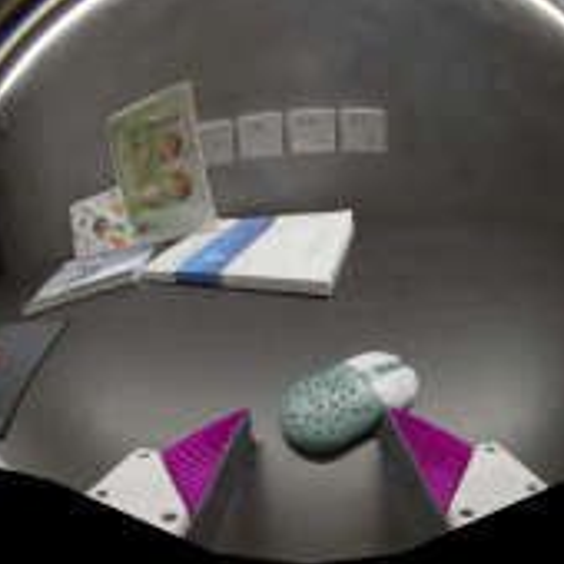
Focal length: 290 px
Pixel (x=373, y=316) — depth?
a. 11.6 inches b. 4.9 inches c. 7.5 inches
a
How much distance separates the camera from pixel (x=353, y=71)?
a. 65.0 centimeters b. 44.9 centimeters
b
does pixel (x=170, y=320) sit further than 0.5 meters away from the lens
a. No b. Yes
a
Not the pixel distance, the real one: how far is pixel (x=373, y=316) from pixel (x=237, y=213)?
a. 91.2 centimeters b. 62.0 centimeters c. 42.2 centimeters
c
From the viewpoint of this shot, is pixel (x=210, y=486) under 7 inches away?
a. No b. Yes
b
